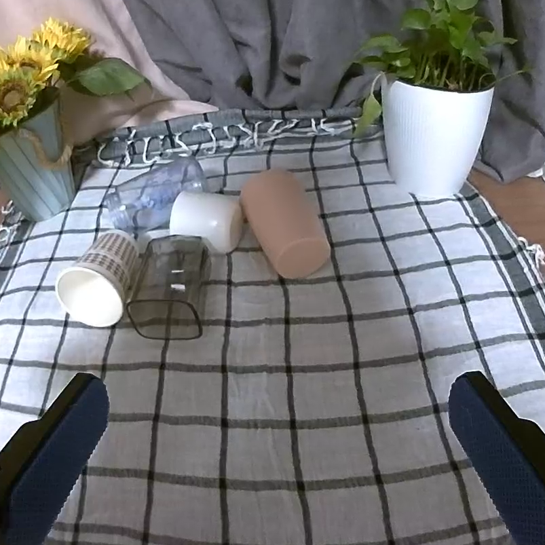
Can you confirm whether the smooth pink-beige tumbler cup @ 284,220 is narrower than 20 centimetres? Reply YES or NO.
YES
To get to the black-and-white checked cloth @ 277,461, does the smooth pink-beige tumbler cup @ 284,220 need to travel up or down in the frame?
down
hey, in this photo is the black-and-white checked cloth @ 277,461 on the left or right side of the white ribbed plant pot @ 431,127?
left
